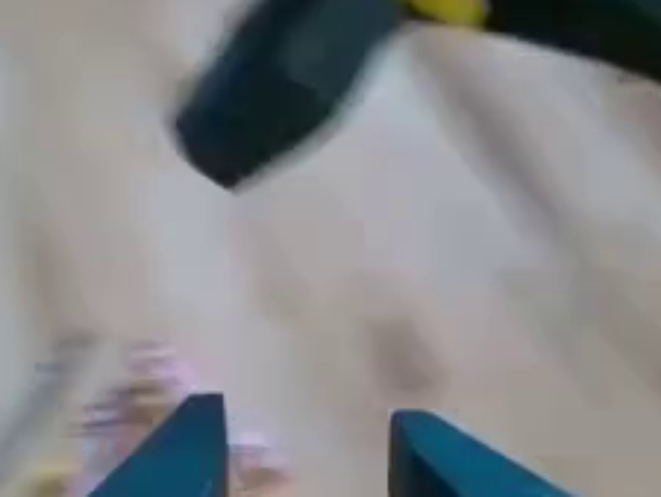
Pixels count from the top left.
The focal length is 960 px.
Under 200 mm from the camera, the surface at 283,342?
no
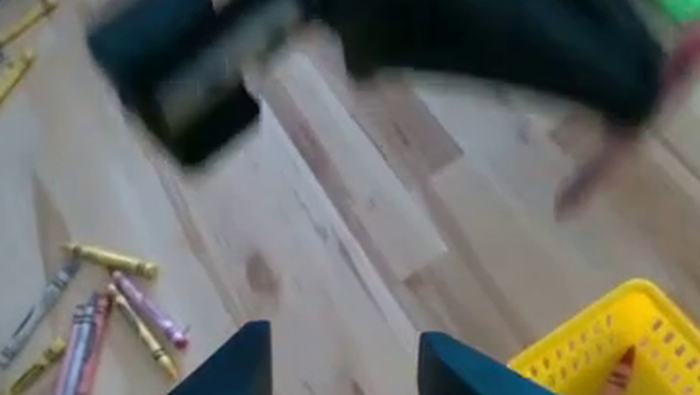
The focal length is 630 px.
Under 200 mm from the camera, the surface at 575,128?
no
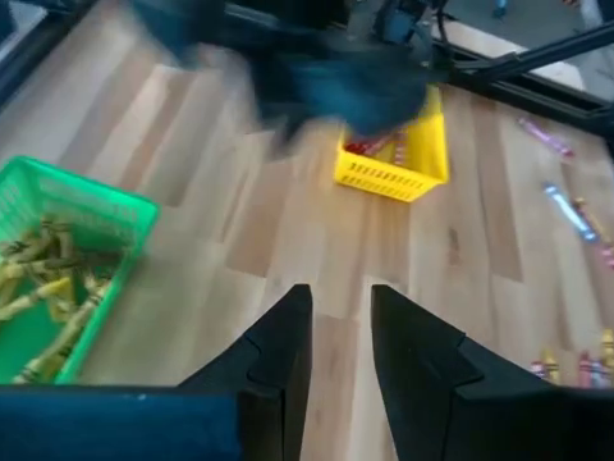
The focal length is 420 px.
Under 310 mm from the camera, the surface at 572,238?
no
